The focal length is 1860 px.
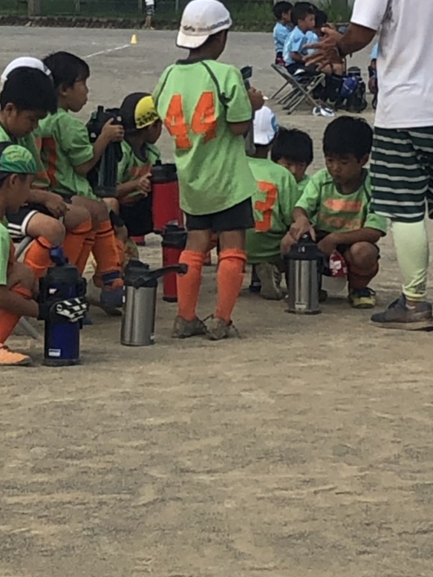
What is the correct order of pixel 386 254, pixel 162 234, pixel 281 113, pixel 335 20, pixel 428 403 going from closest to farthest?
pixel 428 403 → pixel 162 234 → pixel 386 254 → pixel 281 113 → pixel 335 20

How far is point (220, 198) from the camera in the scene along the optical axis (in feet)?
25.0

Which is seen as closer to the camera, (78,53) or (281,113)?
(281,113)

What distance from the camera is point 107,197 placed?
8.57 m

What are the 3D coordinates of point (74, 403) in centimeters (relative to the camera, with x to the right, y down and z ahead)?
(-50, 40, 649)

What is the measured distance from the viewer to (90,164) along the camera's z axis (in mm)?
8214

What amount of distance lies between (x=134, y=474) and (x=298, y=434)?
0.73 metres

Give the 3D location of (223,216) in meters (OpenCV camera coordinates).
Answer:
(0.03, -0.30, 7.68)

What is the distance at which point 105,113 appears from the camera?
333 inches

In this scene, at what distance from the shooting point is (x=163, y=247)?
8495mm

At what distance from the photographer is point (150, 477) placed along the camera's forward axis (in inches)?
218

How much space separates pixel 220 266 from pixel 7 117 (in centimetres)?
108

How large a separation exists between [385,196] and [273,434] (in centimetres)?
214

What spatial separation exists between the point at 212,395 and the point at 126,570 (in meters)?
2.02

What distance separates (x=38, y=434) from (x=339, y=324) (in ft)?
8.13

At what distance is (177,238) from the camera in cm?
818

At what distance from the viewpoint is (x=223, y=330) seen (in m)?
7.76

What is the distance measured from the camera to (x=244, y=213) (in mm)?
7697

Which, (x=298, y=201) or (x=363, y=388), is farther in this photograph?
(x=298, y=201)

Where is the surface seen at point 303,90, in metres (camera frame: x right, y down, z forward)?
(0.90, -2.05, 19.27)

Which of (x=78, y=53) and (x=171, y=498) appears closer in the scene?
(x=171, y=498)

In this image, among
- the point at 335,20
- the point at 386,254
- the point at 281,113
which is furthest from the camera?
the point at 335,20

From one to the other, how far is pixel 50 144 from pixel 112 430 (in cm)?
242
